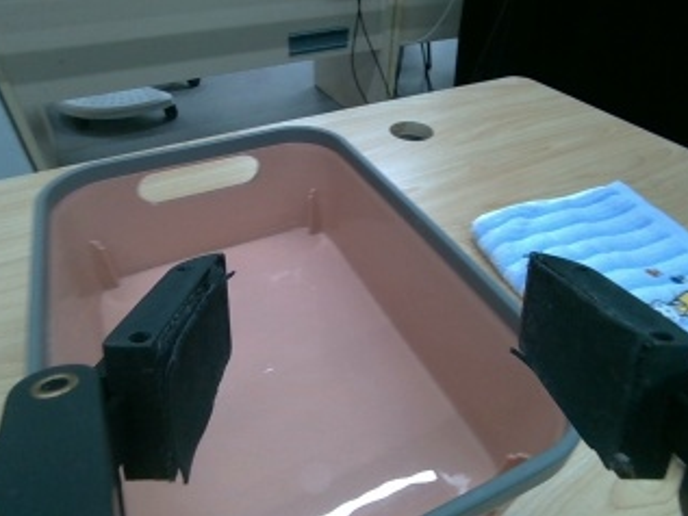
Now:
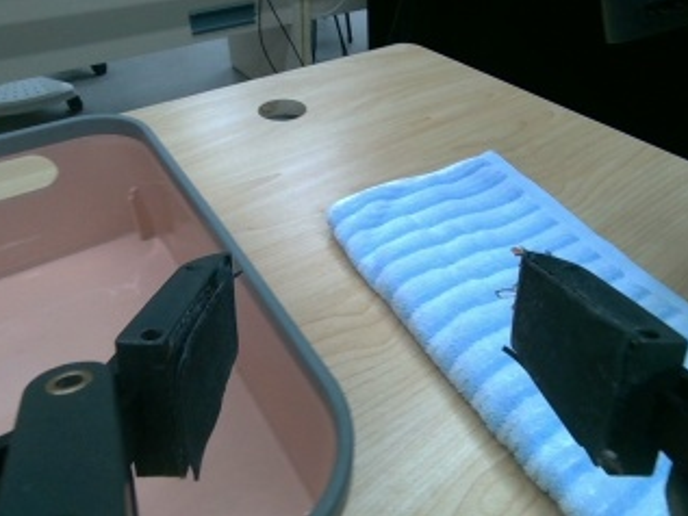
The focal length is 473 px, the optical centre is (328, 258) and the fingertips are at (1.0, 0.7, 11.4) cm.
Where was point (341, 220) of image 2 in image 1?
[486, 231]
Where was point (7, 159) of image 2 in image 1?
[226, 157]
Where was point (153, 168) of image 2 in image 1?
[345, 173]
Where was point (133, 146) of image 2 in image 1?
[325, 153]
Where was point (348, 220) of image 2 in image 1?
[493, 232]
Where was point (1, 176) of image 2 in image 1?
[216, 170]
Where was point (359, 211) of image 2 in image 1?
[502, 225]
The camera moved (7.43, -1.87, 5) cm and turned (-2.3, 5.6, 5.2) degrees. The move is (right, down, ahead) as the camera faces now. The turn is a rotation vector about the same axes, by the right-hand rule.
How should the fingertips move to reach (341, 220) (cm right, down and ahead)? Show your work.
Match in image 1: (486, 231)
Lens distortion: small
With the camera's turn undone = (486, 231) rotated by (2.3, -5.6, -5.2) degrees = (433, 201)
Shift in x = 433 - 341 = 92 px
Pixels from centre = 433 - 328 = 105 px
Depth = (focal length * move right - pixels from centre * move ahead) / shift = (473 * 7.43 - 105 * 5) / 92 = (3514.39 - 525) / 92 = 2989.39 / 92 = 32.5 cm
Right of the camera = (x - centre x) * depth / focal length = (341 - 328) * 32.5 / 473 = 0.9 cm
Down from the camera = (y - centre y) * depth / focal length = (220 - 258) * 32.5 / 473 = -2.6 cm
From the fingertips = (right, down, depth) - fingertips = (0.9, -2.6, 32.5) - (1.0, 0.7, 11.4) = (-0.1, -3.3, 21.1) cm
Between the fingers? no
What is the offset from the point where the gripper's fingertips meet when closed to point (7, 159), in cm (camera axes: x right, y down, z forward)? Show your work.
Match in image 1: (226, 157)
Lens distortion: small
With the camera's turn undone = (226, 157) rotated by (2.3, -5.6, -5.2) degrees = (165, 146)
Shift in x = 165 - 7 = 158 px
Pixels from centre = 165 - 328 = -163 px
Depth = (focal length * move right - pixels from centre * move ahead) / shift = (473 * 7.43 - (-163) * 5) / 158 = (3514.39 - (-815)) / 158 = 4329.39 / 158 = 27.4 cm
Right of the camera ≈ -18.8 cm
Down from the camera ≈ -5.8 cm
From the fingertips = (right, down, depth) - fingertips = (-18.8, -5.8, 27.4) - (1.0, 0.7, 11.4) = (-19.8, -6.5, 16.0) cm
Between the fingers? no
